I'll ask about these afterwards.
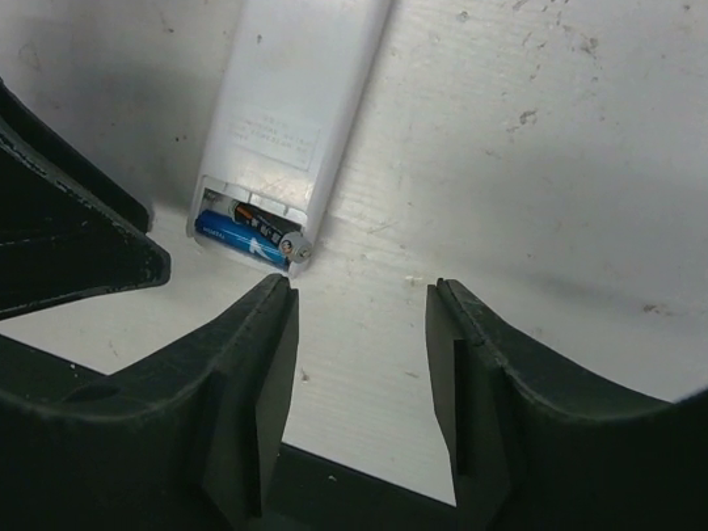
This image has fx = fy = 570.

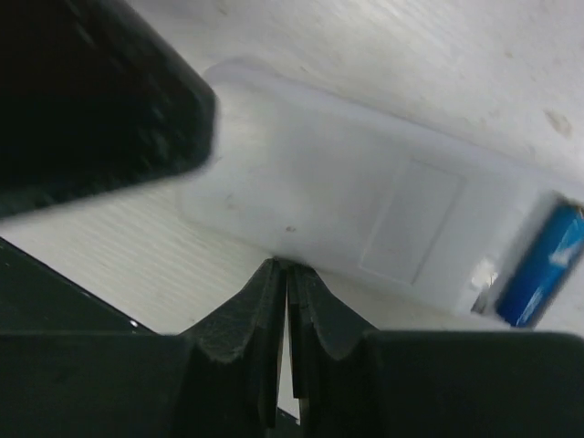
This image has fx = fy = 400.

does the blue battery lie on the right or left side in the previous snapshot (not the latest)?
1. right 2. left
2. left
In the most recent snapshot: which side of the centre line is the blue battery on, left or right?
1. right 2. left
1. right
